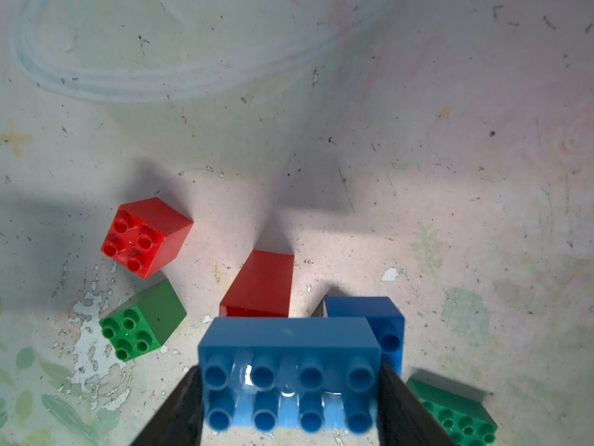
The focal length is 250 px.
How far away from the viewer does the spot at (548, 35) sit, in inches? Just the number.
6.4

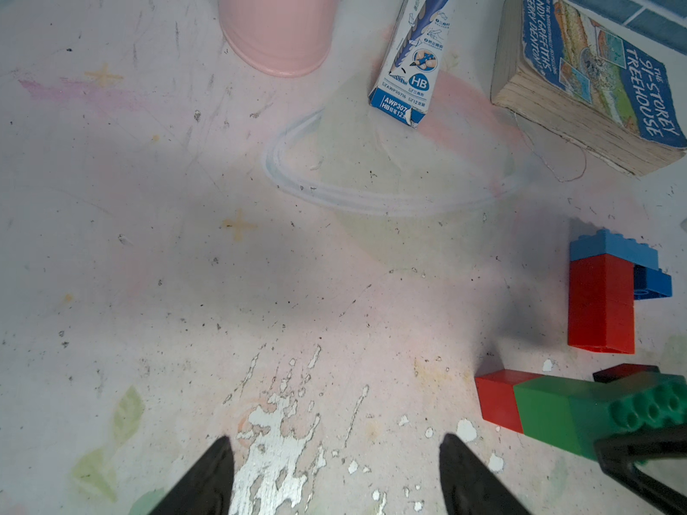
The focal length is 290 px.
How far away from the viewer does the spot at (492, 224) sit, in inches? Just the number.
10.8

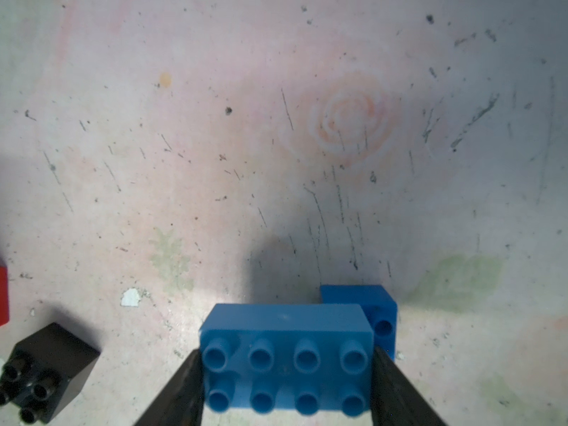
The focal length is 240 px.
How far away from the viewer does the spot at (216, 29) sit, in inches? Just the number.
4.5

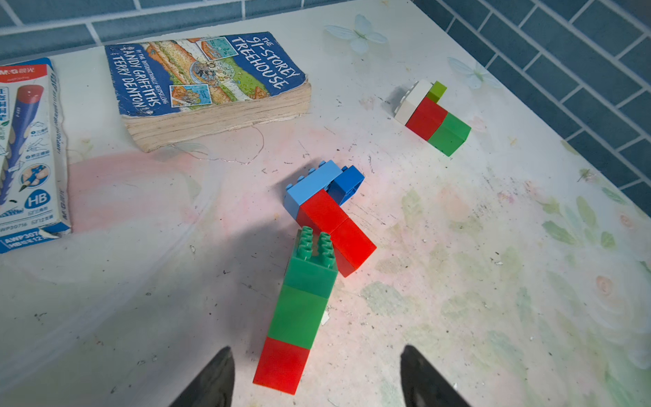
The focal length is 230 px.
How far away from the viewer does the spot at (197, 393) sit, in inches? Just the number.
2.5

